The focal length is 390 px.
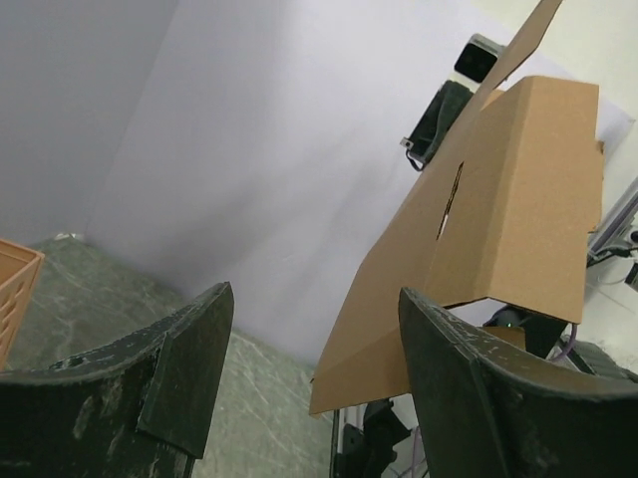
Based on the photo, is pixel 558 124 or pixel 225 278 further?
pixel 225 278

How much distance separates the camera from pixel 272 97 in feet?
2.767

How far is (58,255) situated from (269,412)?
0.539 m

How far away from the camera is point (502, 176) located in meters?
0.155

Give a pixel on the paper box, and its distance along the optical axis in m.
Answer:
[518, 199], 0.145 m

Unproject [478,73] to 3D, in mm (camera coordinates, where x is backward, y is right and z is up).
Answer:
(-473, 196, 206)

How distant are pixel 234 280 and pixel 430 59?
656mm

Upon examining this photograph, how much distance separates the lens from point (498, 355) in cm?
8.6

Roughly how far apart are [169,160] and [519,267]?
2.878ft

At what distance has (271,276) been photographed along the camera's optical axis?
36.59 inches

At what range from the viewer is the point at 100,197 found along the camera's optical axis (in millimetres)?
915

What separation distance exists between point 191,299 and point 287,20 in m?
0.657

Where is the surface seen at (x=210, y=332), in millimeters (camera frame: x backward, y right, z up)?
(-125, -34, -29)

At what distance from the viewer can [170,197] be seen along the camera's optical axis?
35.54 inches

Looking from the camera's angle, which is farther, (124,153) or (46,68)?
(124,153)

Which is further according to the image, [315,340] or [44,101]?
[315,340]

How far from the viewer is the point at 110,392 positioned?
0.224ft

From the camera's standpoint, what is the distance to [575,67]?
848 mm
